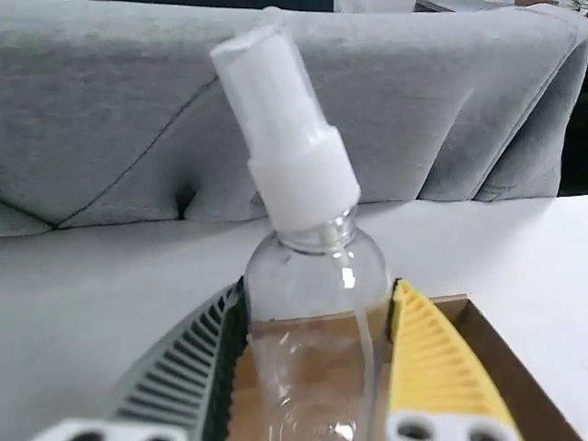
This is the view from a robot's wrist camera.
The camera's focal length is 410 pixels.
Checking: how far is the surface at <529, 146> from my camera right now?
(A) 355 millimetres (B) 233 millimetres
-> A
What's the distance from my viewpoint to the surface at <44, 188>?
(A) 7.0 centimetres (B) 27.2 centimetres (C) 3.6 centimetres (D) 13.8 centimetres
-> B
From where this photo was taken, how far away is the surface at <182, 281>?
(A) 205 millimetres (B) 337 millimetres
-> B
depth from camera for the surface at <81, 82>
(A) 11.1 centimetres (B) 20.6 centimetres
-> B
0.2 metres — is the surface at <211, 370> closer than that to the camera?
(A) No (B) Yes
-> B
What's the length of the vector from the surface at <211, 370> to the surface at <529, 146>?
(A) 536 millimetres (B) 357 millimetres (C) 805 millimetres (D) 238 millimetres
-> B
